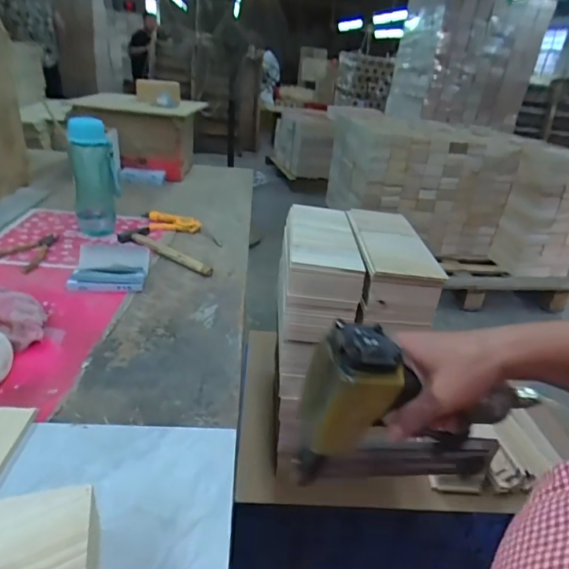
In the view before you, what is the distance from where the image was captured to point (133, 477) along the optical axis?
0.424 m

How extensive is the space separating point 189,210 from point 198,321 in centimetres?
57.9

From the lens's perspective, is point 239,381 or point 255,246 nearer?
point 239,381

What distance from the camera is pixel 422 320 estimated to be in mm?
615

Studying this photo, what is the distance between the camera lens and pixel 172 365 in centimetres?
58.5

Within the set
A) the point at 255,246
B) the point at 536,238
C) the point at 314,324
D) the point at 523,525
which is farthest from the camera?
the point at 255,246

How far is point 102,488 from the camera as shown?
0.407 meters

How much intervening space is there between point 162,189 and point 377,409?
111.2cm

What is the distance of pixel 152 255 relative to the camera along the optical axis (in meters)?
0.874

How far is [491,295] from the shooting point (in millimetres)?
2162

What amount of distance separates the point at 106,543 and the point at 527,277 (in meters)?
2.335

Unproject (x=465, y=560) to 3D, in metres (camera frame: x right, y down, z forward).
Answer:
(0.359, 0.549, 0.848)

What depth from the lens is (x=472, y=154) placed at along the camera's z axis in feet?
7.308

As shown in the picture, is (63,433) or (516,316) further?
(516,316)

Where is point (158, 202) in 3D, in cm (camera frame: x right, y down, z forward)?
(-35.4, -23.0, 122.3)

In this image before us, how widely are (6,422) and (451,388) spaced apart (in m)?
0.447

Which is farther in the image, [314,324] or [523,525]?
[314,324]

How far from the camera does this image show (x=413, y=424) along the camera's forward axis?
1.148 ft

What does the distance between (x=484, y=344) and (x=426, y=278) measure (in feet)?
0.817

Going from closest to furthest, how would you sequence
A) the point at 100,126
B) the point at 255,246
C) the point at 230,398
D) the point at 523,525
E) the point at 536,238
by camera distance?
the point at 523,525, the point at 230,398, the point at 100,126, the point at 536,238, the point at 255,246

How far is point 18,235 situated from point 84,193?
0.158 meters

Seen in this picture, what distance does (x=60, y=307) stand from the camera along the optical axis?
0.690 m

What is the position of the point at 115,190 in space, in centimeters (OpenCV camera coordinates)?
(-36.3, -20.2, 93.7)
